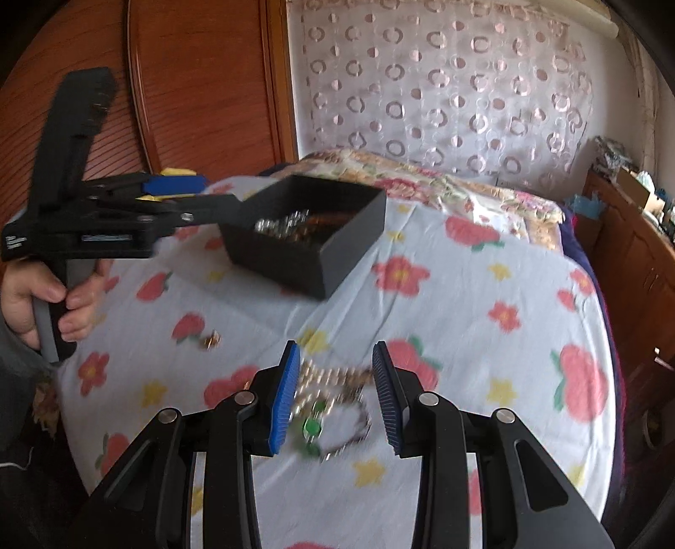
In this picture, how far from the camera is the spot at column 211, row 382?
Approximately 16.7 centimetres.

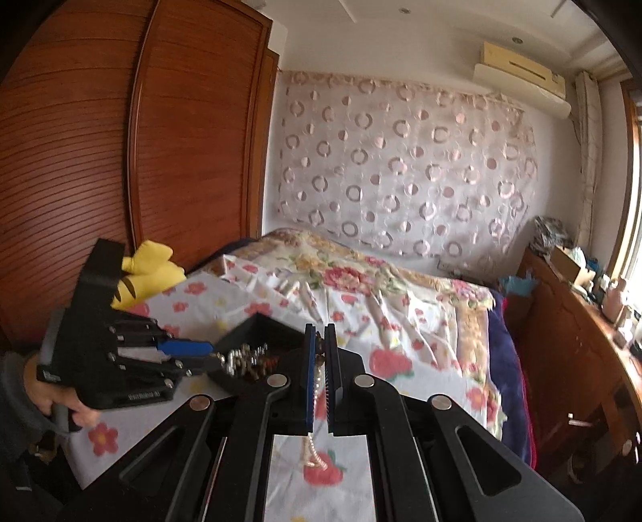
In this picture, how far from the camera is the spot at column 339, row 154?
Approximately 193.2 centimetres.

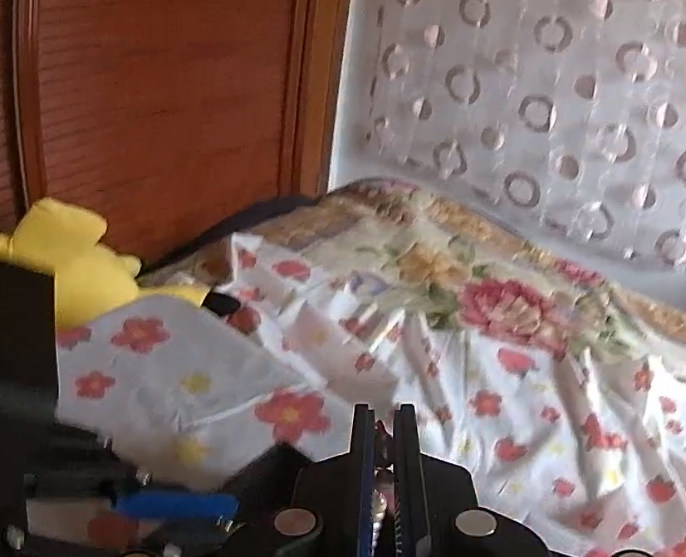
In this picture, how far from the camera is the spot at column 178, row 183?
Approximately 105.6 centimetres.

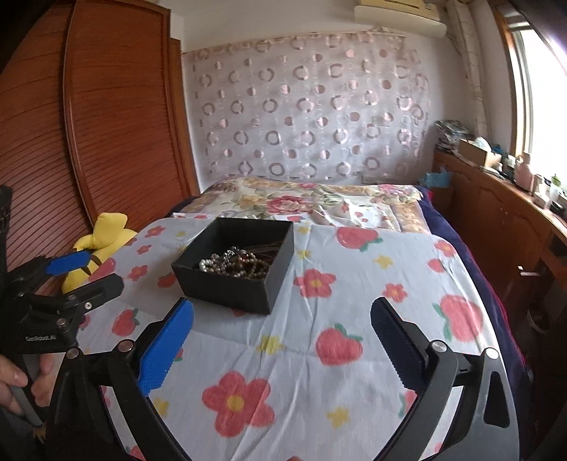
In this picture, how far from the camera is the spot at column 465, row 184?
Approximately 117.3 centimetres.

